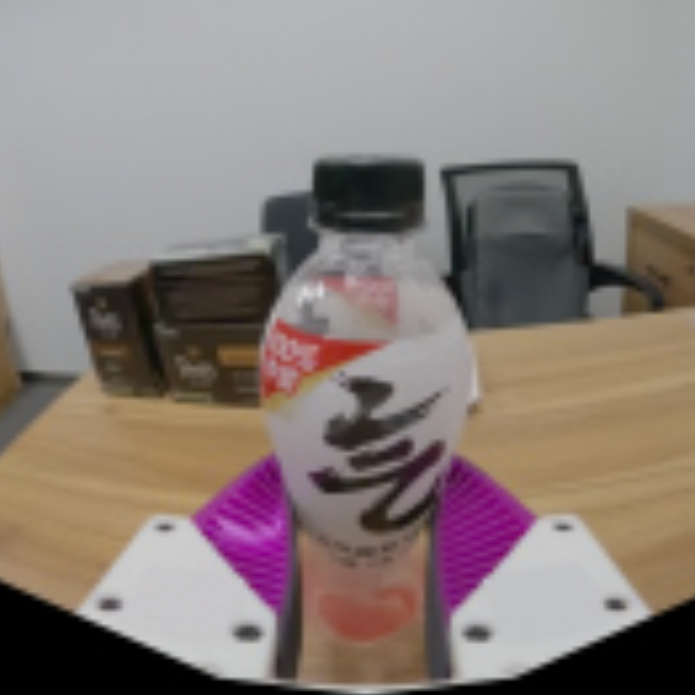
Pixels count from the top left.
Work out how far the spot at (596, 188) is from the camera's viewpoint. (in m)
about 1.48 m
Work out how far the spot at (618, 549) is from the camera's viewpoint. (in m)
about 0.26 m
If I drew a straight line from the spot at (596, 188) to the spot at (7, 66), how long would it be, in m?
about 2.64 m
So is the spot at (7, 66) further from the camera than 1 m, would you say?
yes
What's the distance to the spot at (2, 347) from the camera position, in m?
about 1.86 m
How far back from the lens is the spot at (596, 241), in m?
about 1.56 m
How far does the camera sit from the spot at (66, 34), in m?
about 1.34 m
